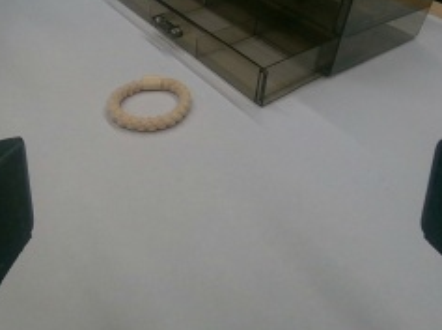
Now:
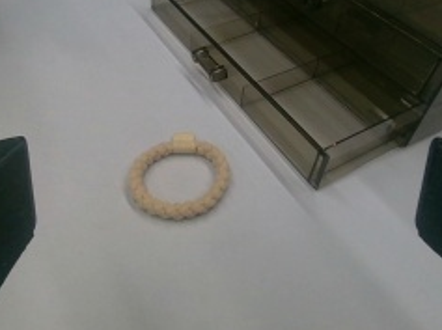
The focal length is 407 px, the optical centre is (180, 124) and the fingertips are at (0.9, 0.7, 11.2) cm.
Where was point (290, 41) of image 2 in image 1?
[232, 8]
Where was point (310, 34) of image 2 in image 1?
[248, 3]
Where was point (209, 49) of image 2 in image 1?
[166, 15]
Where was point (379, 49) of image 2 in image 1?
[300, 0]
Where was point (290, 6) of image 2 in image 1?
out of view
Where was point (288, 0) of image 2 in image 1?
out of view
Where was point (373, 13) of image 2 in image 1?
out of view
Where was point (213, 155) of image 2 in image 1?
[176, 87]
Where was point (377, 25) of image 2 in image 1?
out of view
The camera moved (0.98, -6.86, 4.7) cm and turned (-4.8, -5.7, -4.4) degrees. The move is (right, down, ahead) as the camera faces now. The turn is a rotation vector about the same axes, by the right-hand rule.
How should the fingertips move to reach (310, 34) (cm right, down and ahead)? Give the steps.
Same point in image 1: (248, 3)
Lens distortion: small
Corrected for the turn = (248, 3) rotated by (4.8, 5.7, 4.4) degrees = (304, -31)
Disparity in y = -31 - 34 = -65 px
Pixels from centre = -31 - 124 = -155 px
Depth = (focal length * move down - pixels from centre * move ahead) / disparity = (407 * (-6.86) - (-155) * 4.7) / (-65) = (-2792.02 - (-728.5)) / (-65) = -2063.52 / (-65) = 31.7 cm
Right of the camera = (x - centre x) * depth / focal length = (310 - 180) * 31.7 / 407 = 10.1 cm
Down from the camera = (y - centre y) * depth / focal length = (34 - 124) * 31.7 / 407 = -7.0 cm
Offset = (right, down, depth) - fingertips = (10.1, -7.0, 31.7) - (0.9, 0.7, 11.2) = (9.2, -7.7, 20.5) cm
Would closing now pinch that exact spot? no
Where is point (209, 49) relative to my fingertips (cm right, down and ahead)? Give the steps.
Same point in image 1: (166, 15)
Lens distortion: small
Corrected for the turn = (166, 15) rotated by (4.8, 5.7, 4.4) degrees = (217, -22)
Disparity in y = -22 - 49 = -71 px
Pixels from centre = -22 - 124 = -146 px
Depth = (focal length * move down - pixels from centre * move ahead) / disparity = (407 * (-6.86) - (-146) * 4.7) / (-71) = (-2792.02 - (-686.2)) / (-71) = -2105.82 / (-71) = 29.7 cm
Right of the camera = (x - centre x) * depth / focal length = (209 - 180) * 29.7 / 407 = 2.1 cm
Down from the camera = (y - centre y) * depth / focal length = (49 - 124) * 29.7 / 407 = -5.5 cm
Offset = (right, down, depth) - fingertips = (2.1, -5.5, 29.7) - (0.9, 0.7, 11.2) = (1.2, -6.2, 18.5) cm
Would closing now pinch that exact spot? no
